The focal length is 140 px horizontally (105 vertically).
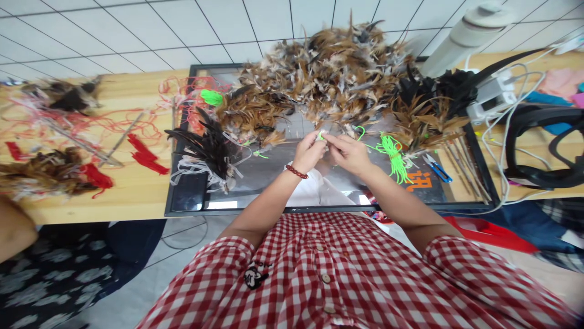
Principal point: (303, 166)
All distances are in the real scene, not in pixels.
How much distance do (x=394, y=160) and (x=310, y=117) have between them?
267mm

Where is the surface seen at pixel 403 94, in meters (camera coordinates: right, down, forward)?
(0.271, -0.259, 0.392)

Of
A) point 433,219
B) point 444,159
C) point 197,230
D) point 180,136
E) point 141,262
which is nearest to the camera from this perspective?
point 433,219

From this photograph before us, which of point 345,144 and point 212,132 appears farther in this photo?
point 212,132

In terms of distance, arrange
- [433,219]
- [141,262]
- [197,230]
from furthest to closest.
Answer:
1. [197,230]
2. [141,262]
3. [433,219]

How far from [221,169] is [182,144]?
0.159 m

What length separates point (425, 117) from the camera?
13.13 inches

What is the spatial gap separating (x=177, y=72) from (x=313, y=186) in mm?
645

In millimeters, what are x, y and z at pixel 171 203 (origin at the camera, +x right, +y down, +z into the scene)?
(-326, 122, 354)

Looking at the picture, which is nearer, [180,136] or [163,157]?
[180,136]

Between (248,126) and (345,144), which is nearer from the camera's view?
(345,144)

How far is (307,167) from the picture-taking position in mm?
289

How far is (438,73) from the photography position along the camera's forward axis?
0.411 m

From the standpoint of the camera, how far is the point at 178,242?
1.181 m

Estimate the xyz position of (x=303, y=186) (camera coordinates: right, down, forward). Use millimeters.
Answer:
(-1, 92, 489)

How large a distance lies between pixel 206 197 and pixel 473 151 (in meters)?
0.707

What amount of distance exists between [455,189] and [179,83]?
86.7cm

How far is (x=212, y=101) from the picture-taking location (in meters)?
0.389

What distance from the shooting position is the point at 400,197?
0.287 meters

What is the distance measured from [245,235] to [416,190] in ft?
1.355

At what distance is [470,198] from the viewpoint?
358 millimetres

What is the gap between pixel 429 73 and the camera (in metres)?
0.415

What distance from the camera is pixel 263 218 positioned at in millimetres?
281
